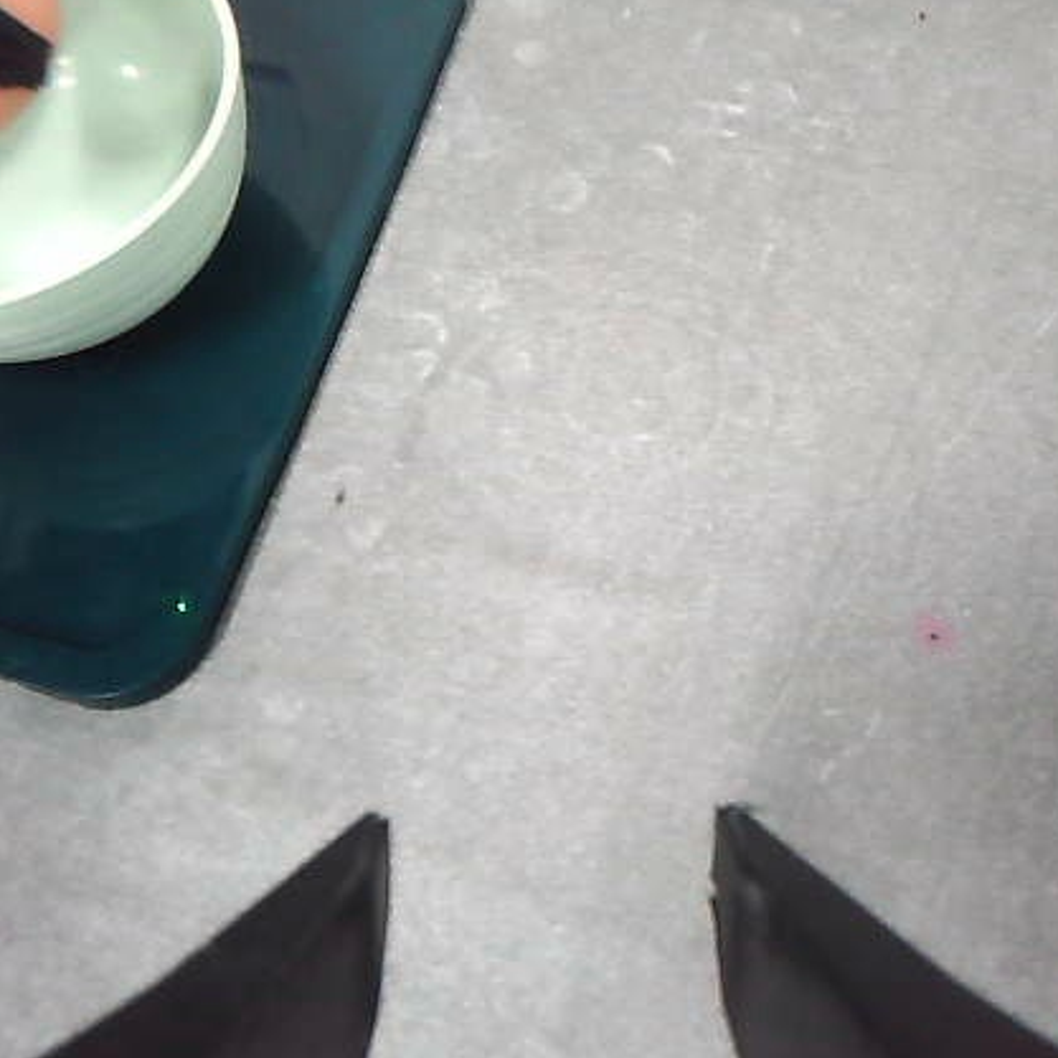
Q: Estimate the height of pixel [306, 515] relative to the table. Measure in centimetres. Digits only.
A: 0.0
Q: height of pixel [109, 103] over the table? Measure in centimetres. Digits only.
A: 2.5
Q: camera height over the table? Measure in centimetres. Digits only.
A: 27.7
